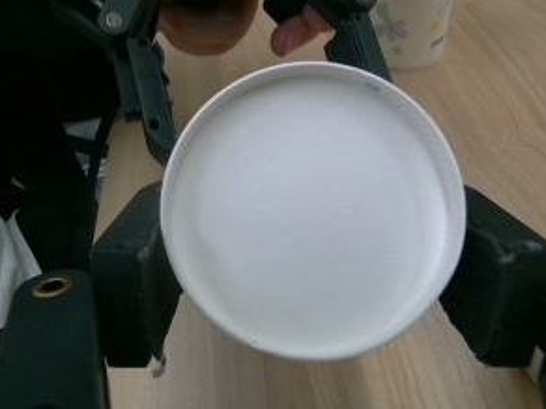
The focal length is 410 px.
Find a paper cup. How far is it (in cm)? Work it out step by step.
Position in the image: (313, 211)
Edge pixels: (229, 86), (395, 335)
Apparent size = sqrt((395 - 229)^2 + (335 - 86)^2) = 299 px
Physical size ≈ 5.4 cm
Distance = focal length * physical size / apparent size = 410 * 5.4 / 299 = 7.4 cm
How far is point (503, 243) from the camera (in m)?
0.069
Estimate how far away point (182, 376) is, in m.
0.221
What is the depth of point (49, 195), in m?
0.403
